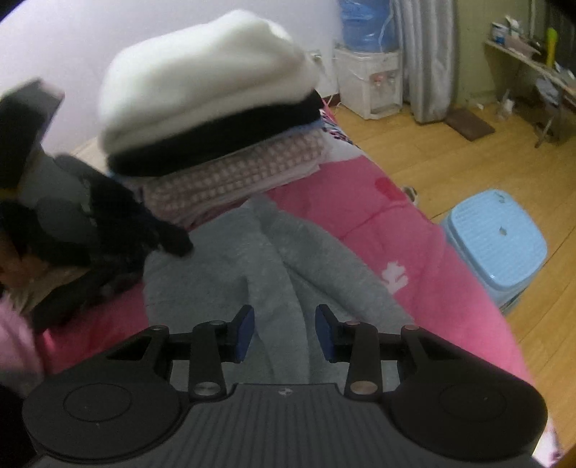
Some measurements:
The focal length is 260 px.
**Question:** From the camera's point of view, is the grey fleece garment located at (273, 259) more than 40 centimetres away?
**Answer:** no

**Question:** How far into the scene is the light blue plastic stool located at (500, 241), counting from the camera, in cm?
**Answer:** 42.9 centimetres or so.

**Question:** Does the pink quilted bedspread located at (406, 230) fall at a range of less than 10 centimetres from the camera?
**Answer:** no

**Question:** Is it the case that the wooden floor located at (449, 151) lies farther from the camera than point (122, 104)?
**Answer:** yes

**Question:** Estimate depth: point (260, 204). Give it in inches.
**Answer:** Roughly 11.0 inches.

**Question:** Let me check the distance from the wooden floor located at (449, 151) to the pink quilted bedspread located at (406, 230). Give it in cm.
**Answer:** Best guess: 100.6 centimetres.

